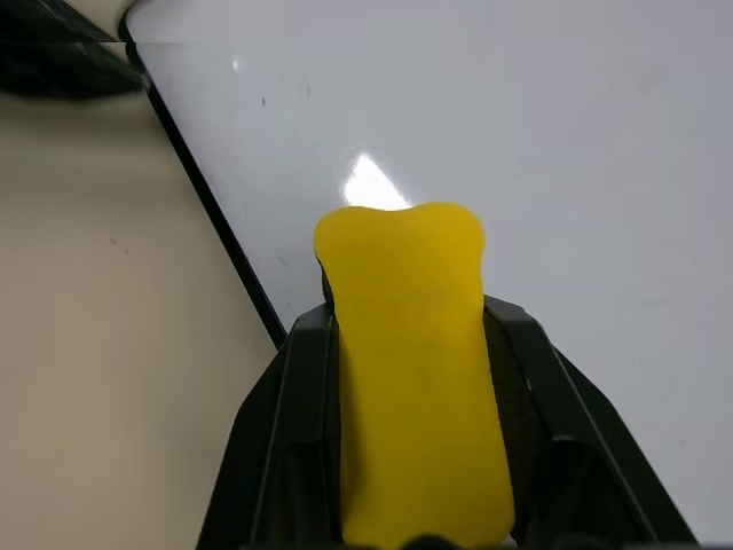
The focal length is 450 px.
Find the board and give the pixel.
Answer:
(572, 136)

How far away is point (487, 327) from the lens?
0.086 meters

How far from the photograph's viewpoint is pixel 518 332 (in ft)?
0.256

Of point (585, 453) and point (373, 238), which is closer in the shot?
point (585, 453)

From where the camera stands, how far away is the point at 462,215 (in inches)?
3.84

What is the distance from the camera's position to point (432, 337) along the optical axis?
8.4cm

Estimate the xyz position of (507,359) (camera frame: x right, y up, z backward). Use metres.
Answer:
(0.024, -0.014, -0.075)

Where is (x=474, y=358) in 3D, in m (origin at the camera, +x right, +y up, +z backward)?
(0.021, -0.015, -0.082)

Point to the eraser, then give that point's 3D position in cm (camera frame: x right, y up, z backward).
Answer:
(412, 377), at (0.9, -1.8, -8.1)

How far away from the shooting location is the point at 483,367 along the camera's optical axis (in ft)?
0.268

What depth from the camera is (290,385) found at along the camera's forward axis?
0.224ft

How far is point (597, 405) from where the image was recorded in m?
0.066

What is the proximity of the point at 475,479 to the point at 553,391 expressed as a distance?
0.020m

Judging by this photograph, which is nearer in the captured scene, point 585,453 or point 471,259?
point 585,453

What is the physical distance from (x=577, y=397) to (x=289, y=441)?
1.65 inches

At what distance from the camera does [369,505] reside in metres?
0.073

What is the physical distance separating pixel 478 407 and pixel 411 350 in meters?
0.015
